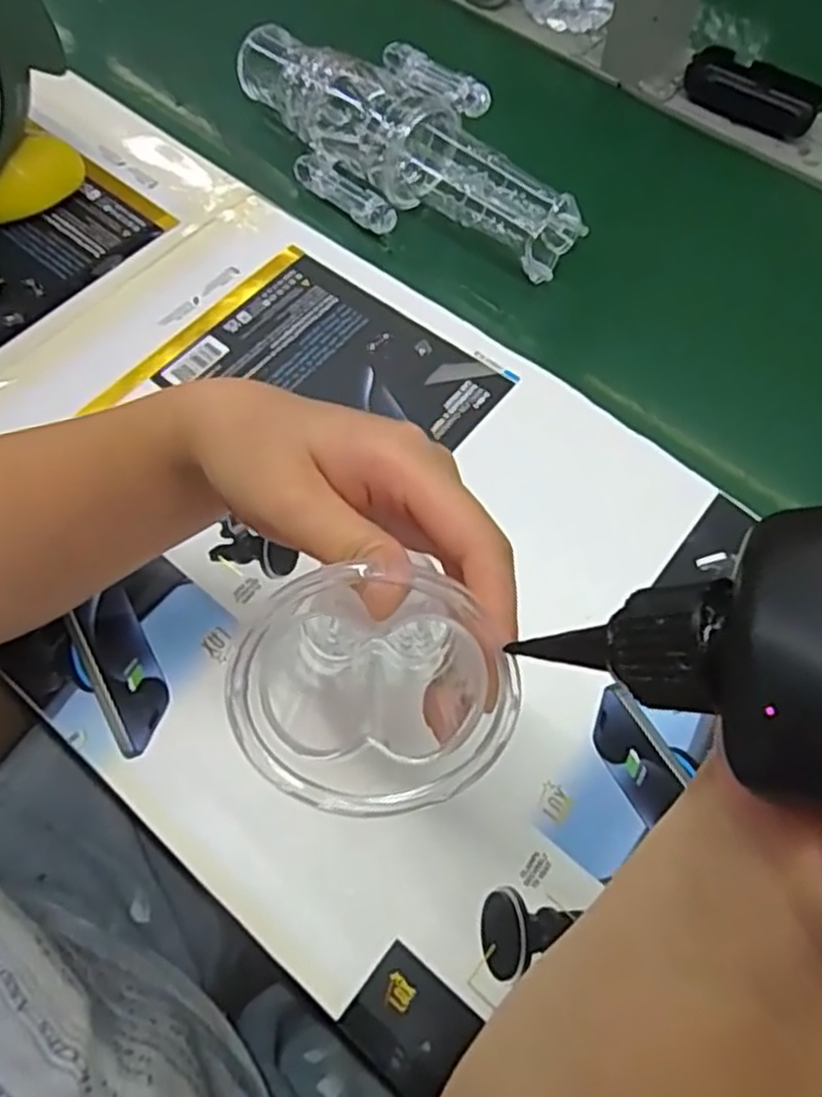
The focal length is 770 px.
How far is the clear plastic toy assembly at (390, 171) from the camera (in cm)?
55.9
